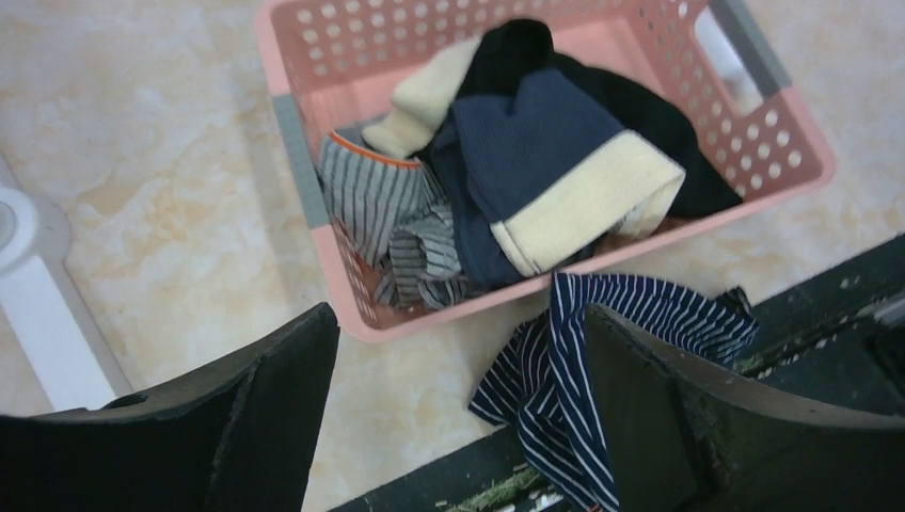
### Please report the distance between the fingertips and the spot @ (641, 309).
~15.1 centimetres

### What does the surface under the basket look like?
It is a pale, cream-coloured surface with a marble-like pattern.

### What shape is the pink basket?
The pink basket is roughly rectangular with rounded corners.

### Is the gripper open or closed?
It is open.

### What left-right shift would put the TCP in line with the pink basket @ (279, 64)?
10.0 centimetres to the left

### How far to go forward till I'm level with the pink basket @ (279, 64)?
~16.1 centimetres

